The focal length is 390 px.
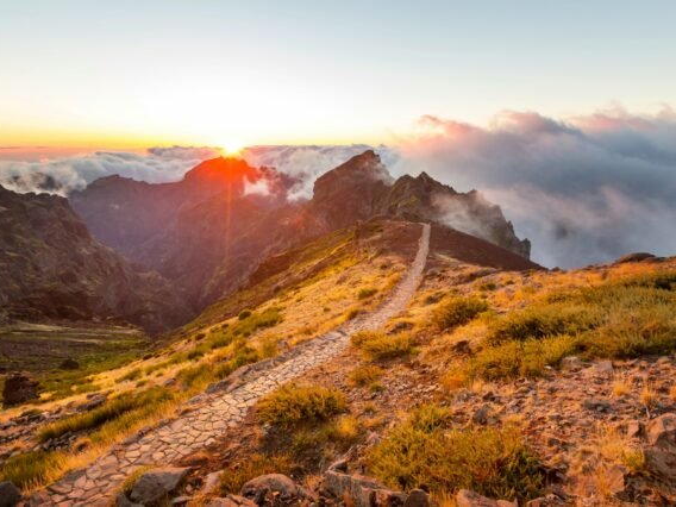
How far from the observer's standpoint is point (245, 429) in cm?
1114

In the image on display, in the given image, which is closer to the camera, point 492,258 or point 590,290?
point 590,290

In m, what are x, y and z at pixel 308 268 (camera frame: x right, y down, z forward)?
(-5.09, 2.76, 69.59)

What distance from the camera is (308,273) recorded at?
211ft

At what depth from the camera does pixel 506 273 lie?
97.8 feet

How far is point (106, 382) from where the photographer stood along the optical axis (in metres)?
32.0

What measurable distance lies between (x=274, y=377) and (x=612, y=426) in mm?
11211

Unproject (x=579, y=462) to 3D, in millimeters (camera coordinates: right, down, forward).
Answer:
(4220, 3662, 6672)

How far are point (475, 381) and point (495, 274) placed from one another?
21.4 m

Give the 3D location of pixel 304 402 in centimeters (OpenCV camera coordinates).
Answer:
(-97, 437, 1139)

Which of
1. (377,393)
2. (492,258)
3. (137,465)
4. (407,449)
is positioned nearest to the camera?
(407,449)

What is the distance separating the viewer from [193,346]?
112 ft

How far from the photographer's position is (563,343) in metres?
11.3

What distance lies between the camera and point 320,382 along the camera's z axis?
14108 millimetres

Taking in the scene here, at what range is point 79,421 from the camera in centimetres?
1564

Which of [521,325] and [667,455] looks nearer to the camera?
[667,455]

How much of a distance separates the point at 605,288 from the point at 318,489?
15.4 m

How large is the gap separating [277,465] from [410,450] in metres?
3.12

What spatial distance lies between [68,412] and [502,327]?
2263cm

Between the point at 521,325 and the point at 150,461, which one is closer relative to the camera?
the point at 150,461

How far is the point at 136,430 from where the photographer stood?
1207 centimetres

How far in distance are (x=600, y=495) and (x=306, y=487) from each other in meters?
5.29

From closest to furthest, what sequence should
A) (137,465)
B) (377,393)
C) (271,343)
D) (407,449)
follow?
(407,449), (137,465), (377,393), (271,343)
